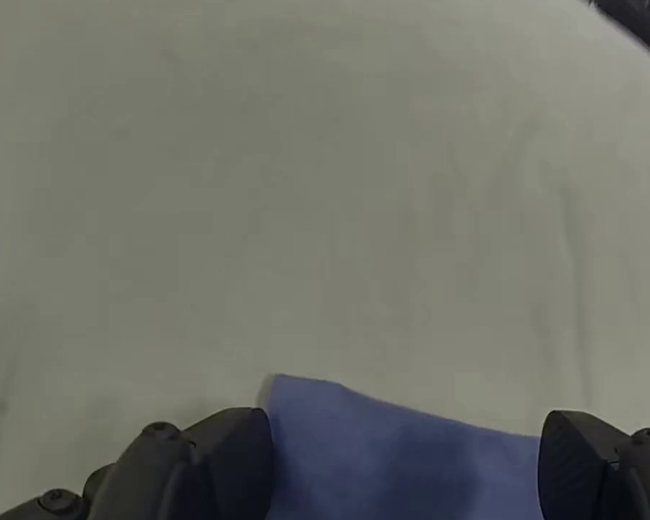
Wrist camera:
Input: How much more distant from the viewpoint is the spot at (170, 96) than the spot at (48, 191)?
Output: 33 millimetres.
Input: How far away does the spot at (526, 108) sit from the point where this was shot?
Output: 237 millimetres.
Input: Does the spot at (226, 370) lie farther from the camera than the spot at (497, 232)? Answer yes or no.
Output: No.
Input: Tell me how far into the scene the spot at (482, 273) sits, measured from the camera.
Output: 162 millimetres.
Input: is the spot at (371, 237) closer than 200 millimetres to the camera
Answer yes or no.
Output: Yes.
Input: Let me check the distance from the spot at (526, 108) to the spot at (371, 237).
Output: 168 millimetres.
